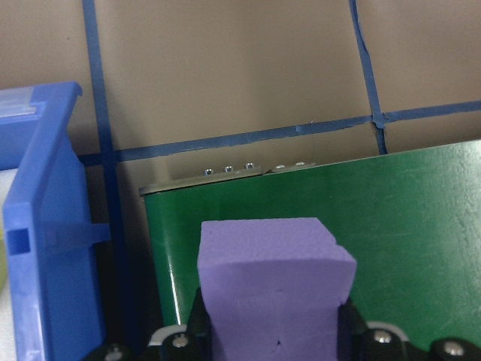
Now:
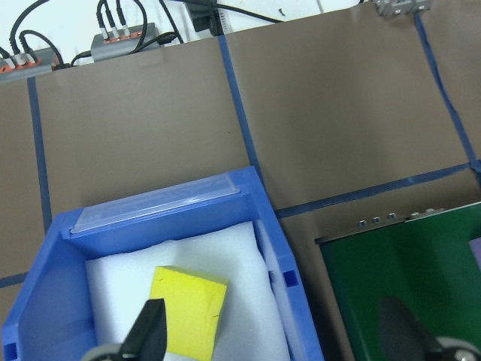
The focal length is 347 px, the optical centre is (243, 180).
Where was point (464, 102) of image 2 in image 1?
[379, 41]
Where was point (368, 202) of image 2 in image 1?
[241, 151]
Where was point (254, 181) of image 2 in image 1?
[58, 99]
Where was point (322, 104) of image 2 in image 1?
[202, 19]
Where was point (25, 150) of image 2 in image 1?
out of view
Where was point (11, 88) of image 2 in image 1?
out of view
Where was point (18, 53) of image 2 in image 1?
out of view
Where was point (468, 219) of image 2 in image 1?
[342, 180]
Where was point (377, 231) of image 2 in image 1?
[221, 184]
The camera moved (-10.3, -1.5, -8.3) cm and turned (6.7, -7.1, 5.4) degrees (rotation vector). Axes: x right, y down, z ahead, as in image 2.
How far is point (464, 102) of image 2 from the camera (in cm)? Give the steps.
Match in image 1: (379, 41)
Lens distortion: small
Without the rotation = (379, 41) rotated by (-6.7, 7.1, -5.4) degrees = (412, 66)
Parallax in x = 412 - 464 = -52 px
Pixels from centre = 412 - 243 = 169 px
Depth = (focal length * move right - pixels from centre * move ahead) / parallax = (347 * (-10.3) - 169 * (-8.3)) / (-52) = (-3574.1 - (-1402.7)) / (-52) = -2171.4 / (-52) = 41.8 cm
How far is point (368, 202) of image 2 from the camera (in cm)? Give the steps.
Match in image 1: (241, 151)
Lens distortion: small
Without the rotation = (241, 151) rotated by (-6.7, 7.1, -5.4) degrees = (283, 190)
Parallax in x = 283 - 368 = -85 px
Pixels from centre = 283 - 243 = 40 px
Depth = (focal length * move right - pixels from centre * move ahead) / parallax = (347 * (-10.3) - 40 * (-8.3)) / (-85) = (-3574.1 - (-332)) / (-85) = -3242.1 / (-85) = 38.1 cm
